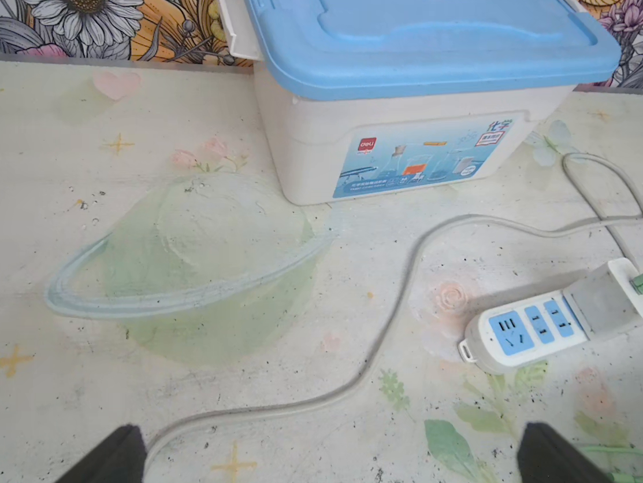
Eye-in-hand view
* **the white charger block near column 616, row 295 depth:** 0.336 m.
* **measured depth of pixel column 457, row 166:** 0.433 m.
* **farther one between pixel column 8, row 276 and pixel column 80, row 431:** Pixel column 8, row 276.
